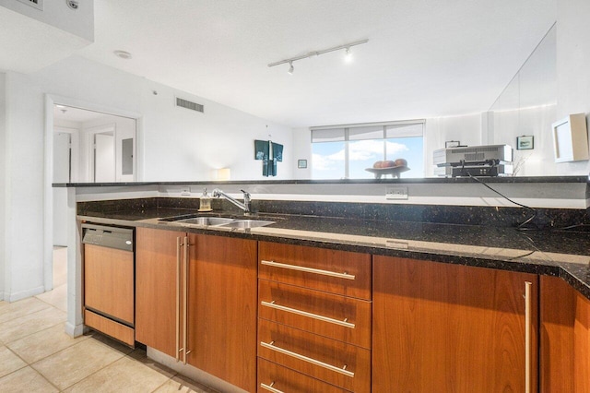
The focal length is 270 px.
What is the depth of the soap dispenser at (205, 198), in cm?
213.9
